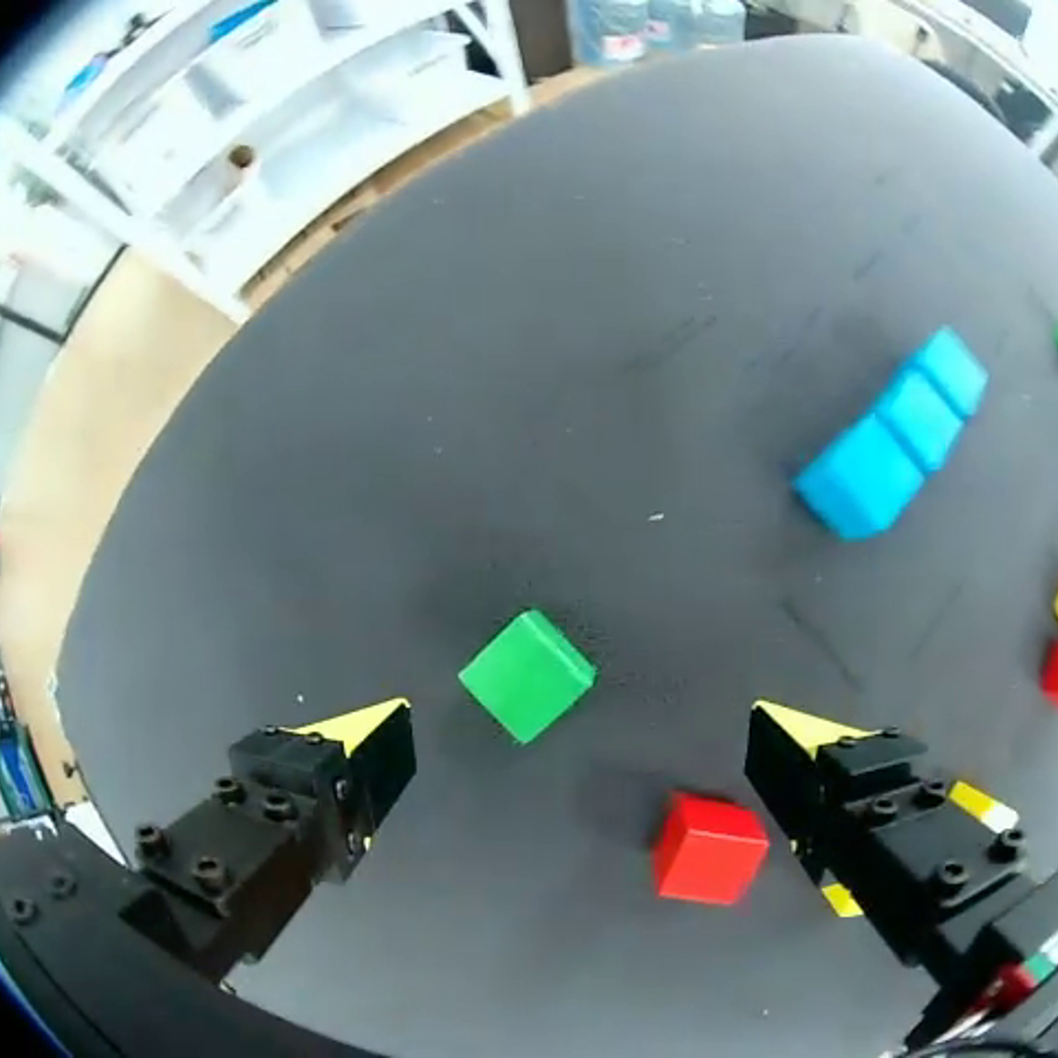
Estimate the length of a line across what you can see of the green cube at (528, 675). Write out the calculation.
Physical size ≈ 3.1 cm
Edges: (494, 639), (564, 713)
Size in the image = √((564 − 494)² + (713 − 639)²) = 102 px
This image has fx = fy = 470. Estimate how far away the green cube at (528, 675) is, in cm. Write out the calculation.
Distance = focal length × physical size / size in the image = 470 × 3.1 / 102 = 14.3 cm
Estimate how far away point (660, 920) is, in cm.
14.7
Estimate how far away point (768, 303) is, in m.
0.17
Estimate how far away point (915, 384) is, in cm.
13.7
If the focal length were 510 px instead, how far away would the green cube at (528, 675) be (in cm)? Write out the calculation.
Distance = focal length × physical size / size in the image = 510 × 3.1 / 102 = 15.5 cm
